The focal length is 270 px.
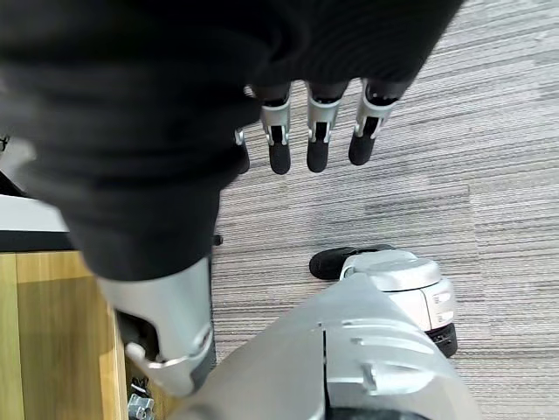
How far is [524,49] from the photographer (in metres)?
0.51

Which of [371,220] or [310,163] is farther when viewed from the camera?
[371,220]

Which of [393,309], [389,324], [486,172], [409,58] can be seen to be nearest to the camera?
[409,58]

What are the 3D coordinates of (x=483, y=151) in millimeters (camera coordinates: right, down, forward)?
(408, -134, 521)

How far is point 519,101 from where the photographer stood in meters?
0.51

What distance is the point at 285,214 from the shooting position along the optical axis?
2.067 ft

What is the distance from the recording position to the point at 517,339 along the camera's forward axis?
0.49m

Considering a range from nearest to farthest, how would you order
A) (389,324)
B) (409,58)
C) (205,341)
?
(409,58) < (205,341) < (389,324)

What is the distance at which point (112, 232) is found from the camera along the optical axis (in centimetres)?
5.5

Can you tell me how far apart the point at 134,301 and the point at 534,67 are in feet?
2.46

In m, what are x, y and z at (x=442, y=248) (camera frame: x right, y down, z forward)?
(0.337, 0.049, 0.532)

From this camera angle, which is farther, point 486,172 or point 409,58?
point 486,172

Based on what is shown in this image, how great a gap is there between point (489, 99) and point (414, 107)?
129mm

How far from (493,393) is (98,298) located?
2.290 feet

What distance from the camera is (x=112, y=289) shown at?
0.219 feet

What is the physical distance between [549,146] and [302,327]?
63.3 centimetres

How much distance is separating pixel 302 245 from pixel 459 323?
0.33 metres

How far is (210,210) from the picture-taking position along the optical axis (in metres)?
0.07

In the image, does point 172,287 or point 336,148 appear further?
point 336,148

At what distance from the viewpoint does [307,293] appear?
0.60 metres

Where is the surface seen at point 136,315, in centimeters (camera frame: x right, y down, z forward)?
(-3.4, 2.4, 7.2)

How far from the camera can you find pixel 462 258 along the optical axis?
1.710ft

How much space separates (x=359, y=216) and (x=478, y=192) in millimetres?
215
